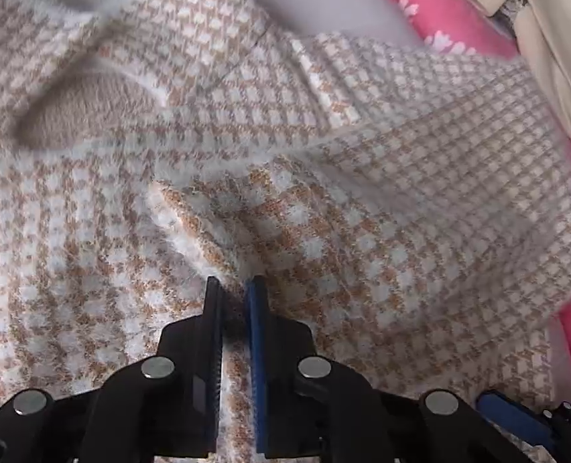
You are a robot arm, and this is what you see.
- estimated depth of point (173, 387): 76 mm
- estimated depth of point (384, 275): 160 mm
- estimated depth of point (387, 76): 265 mm
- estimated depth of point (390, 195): 188 mm
